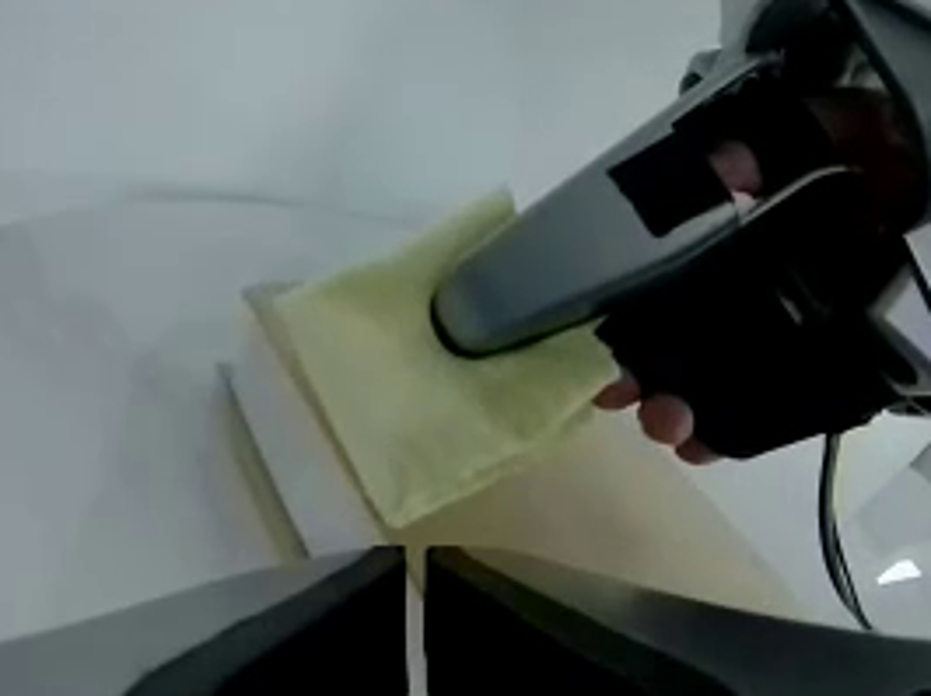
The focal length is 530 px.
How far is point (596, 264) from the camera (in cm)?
12.0
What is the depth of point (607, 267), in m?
0.12
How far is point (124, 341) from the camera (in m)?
0.19
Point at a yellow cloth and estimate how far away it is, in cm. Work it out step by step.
Position in the image: (428, 428)
Opposite edges: (396, 256), (510, 469)
Size in the image = sqrt((510 - 396)^2 + (469 - 256)^2) = 242 px
True size: about 6.6 cm
Distance from the camera = focal length * true size / size in the image = 530 * 6.6 / 242 = 14.5 cm
